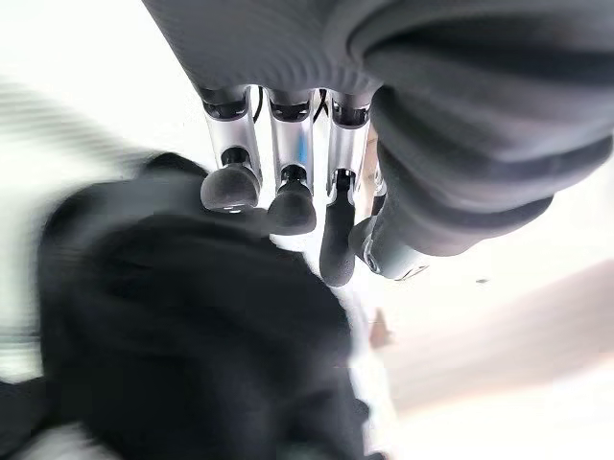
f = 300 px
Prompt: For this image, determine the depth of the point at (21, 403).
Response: About 10.9 cm

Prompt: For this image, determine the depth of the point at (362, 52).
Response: About 6.0 cm

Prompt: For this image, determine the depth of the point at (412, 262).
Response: About 8.2 cm

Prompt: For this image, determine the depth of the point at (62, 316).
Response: About 12.3 cm

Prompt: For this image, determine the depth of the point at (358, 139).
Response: About 13.1 cm

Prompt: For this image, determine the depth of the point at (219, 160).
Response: About 13.2 cm

